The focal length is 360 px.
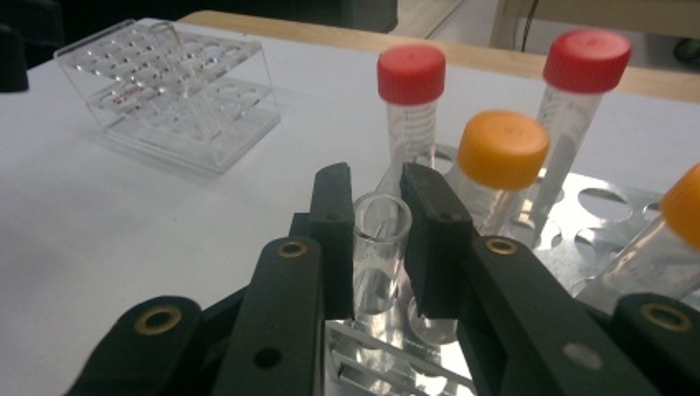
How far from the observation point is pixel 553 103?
0.380 ft

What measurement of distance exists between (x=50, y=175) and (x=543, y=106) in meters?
0.362

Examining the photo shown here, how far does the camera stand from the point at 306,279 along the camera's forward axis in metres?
0.063

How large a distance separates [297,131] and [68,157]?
0.669 ft

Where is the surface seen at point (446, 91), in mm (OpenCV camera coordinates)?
(93, -102, 344)

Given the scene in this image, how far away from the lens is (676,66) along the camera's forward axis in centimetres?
165.5

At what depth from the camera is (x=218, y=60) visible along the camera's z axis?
0.264 m

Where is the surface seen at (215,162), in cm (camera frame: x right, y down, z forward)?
(-10.5, -2.7, 28.0)

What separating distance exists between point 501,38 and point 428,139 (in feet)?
5.260

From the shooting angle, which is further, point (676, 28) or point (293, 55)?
point (676, 28)

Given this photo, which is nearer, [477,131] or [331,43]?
[477,131]

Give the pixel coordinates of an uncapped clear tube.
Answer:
[380, 241]

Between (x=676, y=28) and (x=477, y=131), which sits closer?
(x=477, y=131)

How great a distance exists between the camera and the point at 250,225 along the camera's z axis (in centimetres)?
24.5

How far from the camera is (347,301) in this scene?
0.080 m

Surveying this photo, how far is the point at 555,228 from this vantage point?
0.440ft

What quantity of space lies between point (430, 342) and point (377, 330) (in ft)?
0.047

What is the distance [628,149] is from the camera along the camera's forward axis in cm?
26.9
